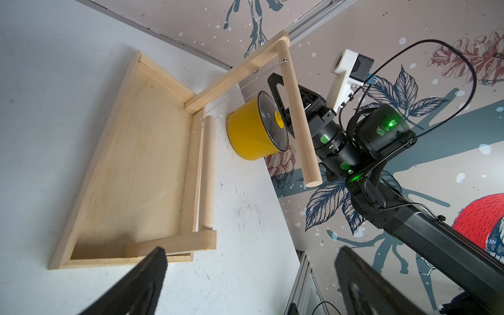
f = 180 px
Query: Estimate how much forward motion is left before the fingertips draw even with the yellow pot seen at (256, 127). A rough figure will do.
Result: 14 in
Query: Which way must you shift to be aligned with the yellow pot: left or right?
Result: right
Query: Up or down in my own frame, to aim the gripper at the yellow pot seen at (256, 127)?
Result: down
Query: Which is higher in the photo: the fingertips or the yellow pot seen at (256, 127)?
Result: the yellow pot seen at (256, 127)
